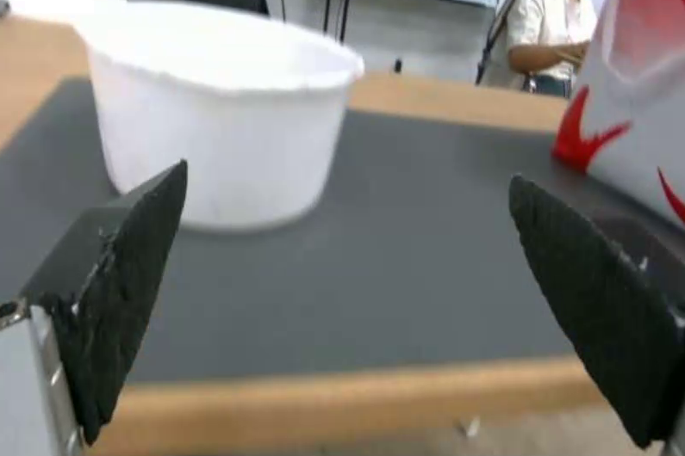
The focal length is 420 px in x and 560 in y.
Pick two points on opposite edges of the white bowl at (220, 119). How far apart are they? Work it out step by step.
Physical size ≈ 18.4 cm
Opposite edges: (94, 88), (334, 148)
Size in the image = √((334 - 94)² + (148 - 88)²) = 247 px
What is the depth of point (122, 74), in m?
0.270
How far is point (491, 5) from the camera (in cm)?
313.6
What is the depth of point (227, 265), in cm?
29.6
